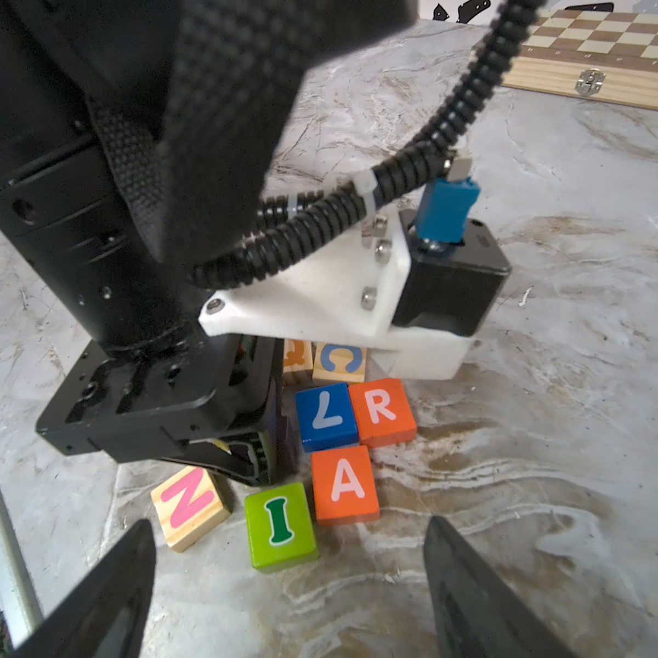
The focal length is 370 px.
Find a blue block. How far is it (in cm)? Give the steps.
Pixel: (325, 407)
Edge pixels: (299, 422), (353, 412)
Apparent size = √((353 − 299)² + (422 − 412)²) = 55 px
Real size ≈ 2.9 cm
Depth = focal length × real size / apparent size = 370 × 2.9 / 55 = 19.5 cm
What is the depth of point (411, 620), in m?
0.15
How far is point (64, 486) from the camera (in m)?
0.21
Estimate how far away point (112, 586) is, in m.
0.07
